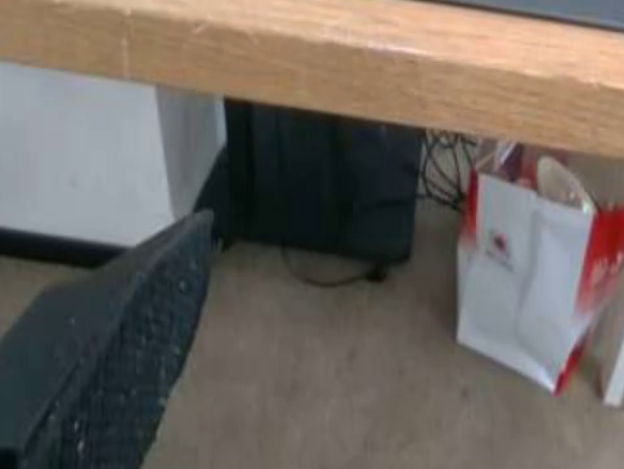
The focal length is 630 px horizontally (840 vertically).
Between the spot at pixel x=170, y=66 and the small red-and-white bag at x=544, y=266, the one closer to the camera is the spot at pixel x=170, y=66.
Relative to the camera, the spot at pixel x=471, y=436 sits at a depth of 1.080 metres.
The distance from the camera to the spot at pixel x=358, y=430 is 1.105 metres.
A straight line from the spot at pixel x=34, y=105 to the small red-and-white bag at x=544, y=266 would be 0.909 metres long.
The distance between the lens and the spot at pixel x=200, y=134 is 1.316 metres.
